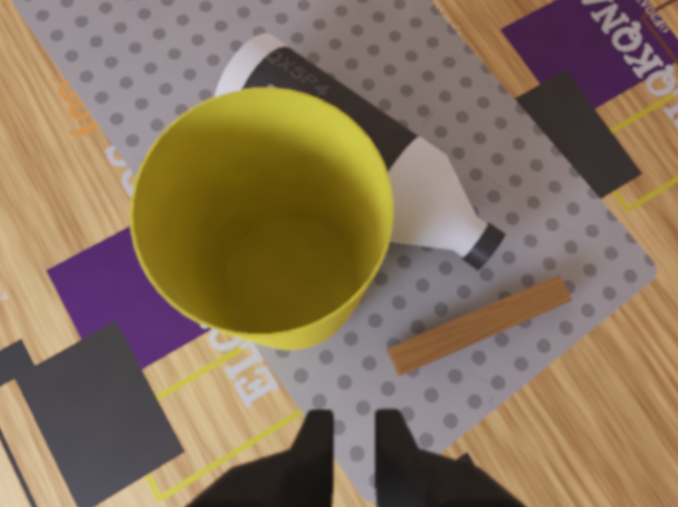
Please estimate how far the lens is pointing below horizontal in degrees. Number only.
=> 76
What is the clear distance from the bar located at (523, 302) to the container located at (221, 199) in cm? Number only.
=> 3.3
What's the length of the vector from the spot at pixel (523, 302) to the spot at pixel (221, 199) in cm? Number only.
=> 20.7
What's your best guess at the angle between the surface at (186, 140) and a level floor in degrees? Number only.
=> 89
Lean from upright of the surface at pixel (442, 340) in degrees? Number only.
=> 90
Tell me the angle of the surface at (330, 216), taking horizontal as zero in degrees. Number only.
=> 88
